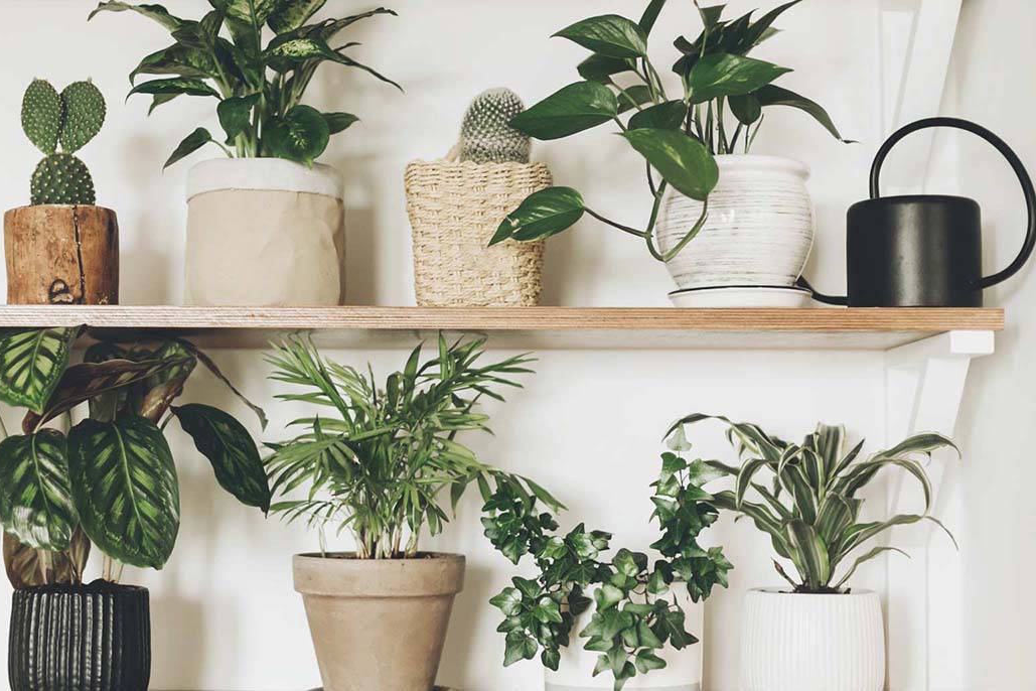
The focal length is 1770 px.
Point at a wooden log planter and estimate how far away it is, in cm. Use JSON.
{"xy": [61, 255], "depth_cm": 165.1}
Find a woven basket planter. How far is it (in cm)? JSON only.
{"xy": [467, 234], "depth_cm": 167.3}
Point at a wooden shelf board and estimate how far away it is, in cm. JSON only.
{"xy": [515, 326], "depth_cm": 162.4}
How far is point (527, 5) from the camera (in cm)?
186.7
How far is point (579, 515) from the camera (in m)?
1.828
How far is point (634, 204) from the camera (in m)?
1.852
